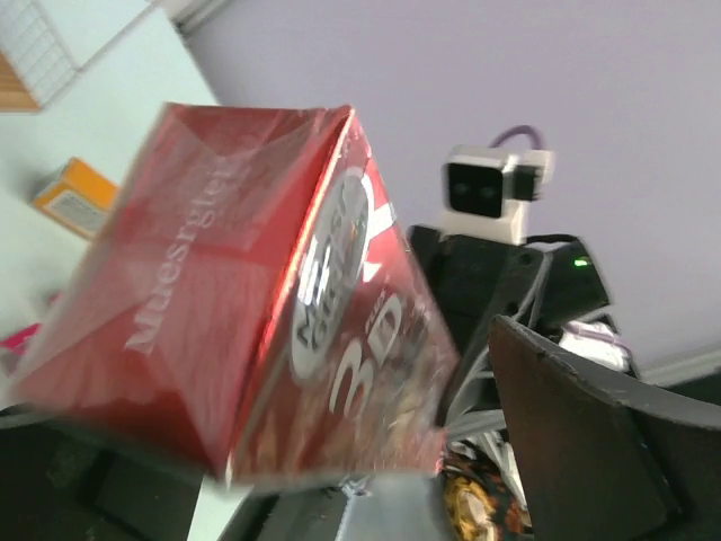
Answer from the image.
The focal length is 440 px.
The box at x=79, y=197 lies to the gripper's left.
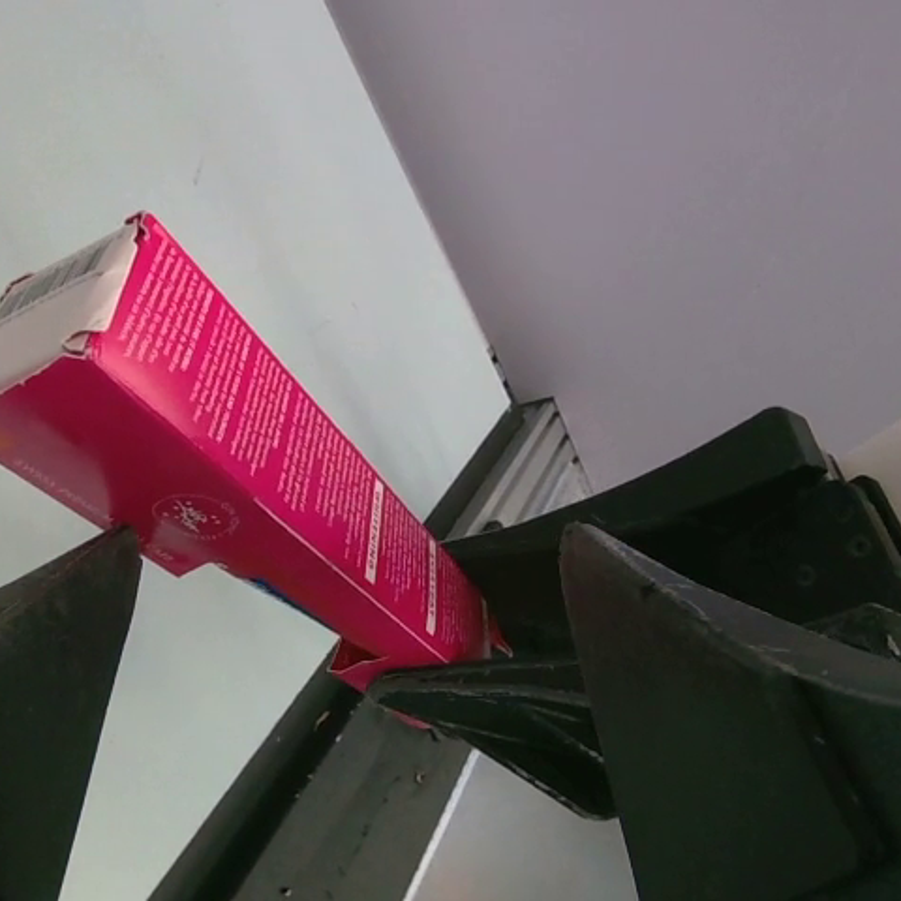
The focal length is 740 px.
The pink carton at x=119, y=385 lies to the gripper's left.
